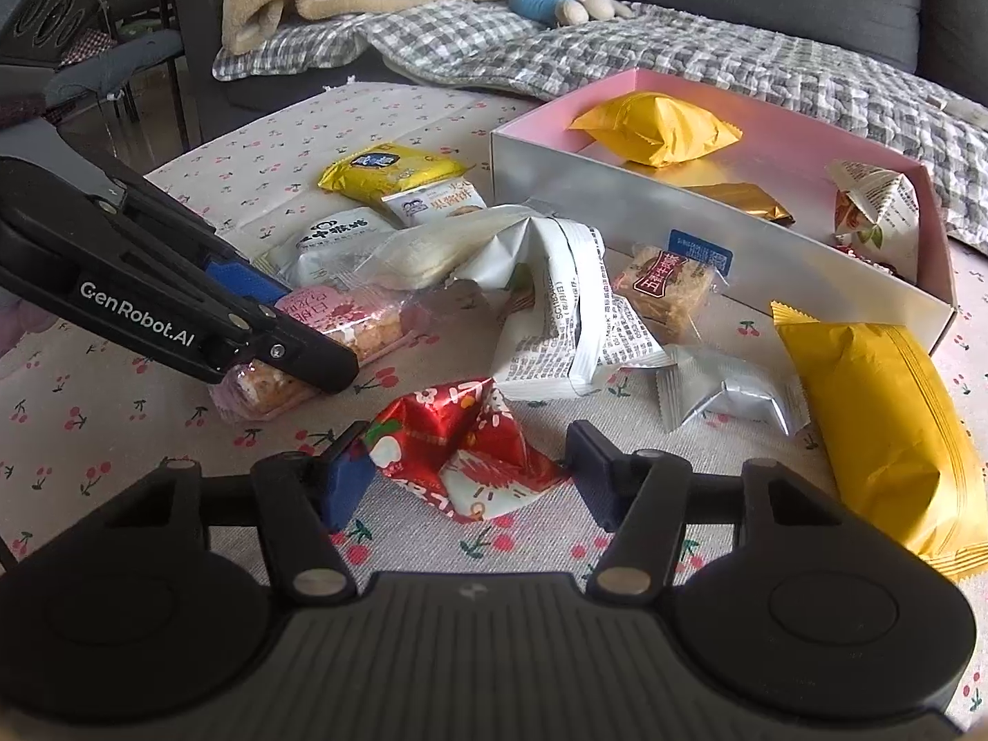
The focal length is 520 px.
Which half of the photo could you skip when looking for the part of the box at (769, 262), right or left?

Left

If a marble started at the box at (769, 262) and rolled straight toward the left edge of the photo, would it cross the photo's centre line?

Yes

